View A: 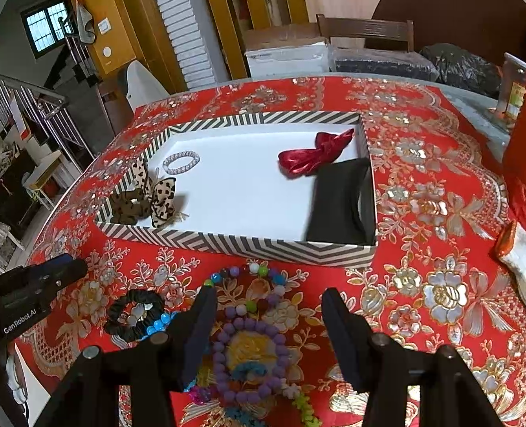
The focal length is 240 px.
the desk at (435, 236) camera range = 19.6 cm
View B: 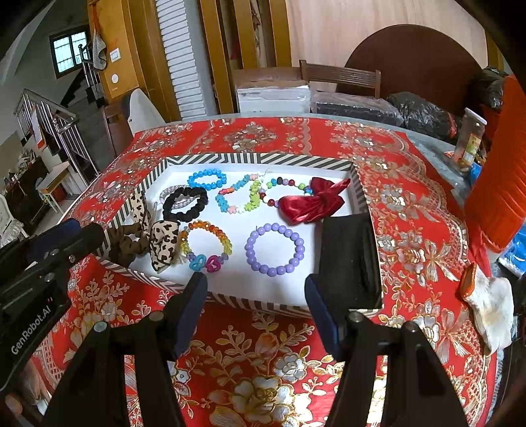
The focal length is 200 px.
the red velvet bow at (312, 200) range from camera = 24.8 cm
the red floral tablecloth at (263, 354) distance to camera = 15.3 cm
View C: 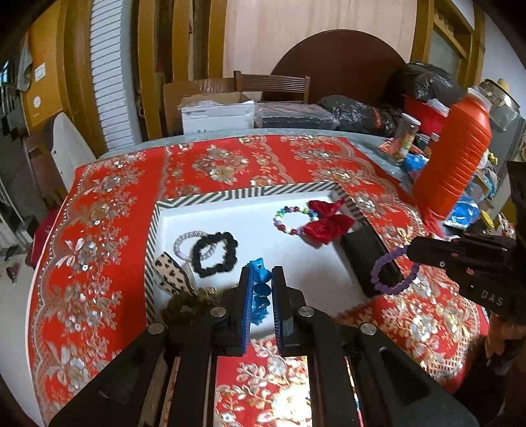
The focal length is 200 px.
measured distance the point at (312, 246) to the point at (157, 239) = 23.6 cm
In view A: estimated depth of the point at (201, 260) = 23.6 cm
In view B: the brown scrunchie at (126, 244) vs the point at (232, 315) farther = the brown scrunchie at (126, 244)
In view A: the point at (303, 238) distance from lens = 22.6 cm
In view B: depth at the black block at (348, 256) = 16.7 cm
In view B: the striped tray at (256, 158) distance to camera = 31.1 cm
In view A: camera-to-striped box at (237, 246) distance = 20.8 cm
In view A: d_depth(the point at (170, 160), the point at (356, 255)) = 19.5 cm
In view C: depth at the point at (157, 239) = 27.0 cm
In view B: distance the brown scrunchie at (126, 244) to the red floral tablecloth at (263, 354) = 19.7 cm
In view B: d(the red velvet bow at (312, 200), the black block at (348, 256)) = 10.1 cm
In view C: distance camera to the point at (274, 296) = 9.8 cm
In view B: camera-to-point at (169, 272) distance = 21.7 cm
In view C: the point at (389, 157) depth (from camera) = 58.7 cm
